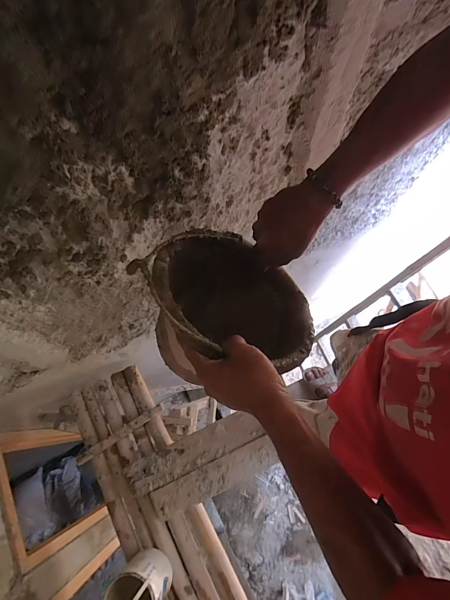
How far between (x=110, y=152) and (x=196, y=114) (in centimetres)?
16.4

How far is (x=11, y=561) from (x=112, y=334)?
0.845m

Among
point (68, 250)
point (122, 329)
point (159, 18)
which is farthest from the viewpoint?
point (122, 329)

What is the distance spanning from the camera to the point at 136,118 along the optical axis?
1.741 feet

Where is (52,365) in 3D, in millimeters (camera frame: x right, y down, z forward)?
(-650, 248, 1208)

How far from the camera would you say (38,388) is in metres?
1.464

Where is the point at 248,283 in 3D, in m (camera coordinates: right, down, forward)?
(0.043, -0.029, 0.564)

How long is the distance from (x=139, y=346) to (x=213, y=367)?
1.164m

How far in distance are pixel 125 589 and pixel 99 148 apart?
4.620 ft

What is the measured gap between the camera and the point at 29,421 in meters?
1.524

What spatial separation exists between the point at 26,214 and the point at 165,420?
1.117 m

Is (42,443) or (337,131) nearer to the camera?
(337,131)

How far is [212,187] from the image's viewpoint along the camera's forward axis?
2.497 ft

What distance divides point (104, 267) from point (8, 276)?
0.208 metres

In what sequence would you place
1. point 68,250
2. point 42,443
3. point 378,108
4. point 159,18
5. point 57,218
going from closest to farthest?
point 378,108 < point 159,18 < point 57,218 < point 68,250 < point 42,443

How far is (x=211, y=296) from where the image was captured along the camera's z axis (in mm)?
569

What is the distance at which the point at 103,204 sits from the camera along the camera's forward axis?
0.664m

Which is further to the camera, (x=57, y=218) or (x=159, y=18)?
(x=57, y=218)

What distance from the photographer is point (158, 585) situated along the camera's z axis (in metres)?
1.107

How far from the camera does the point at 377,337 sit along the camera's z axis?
47.4 cm

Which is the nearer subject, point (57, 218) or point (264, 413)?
point (264, 413)

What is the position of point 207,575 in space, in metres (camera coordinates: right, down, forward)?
(-0.068, 1.100, 1.225)

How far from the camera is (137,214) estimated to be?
73.1 cm
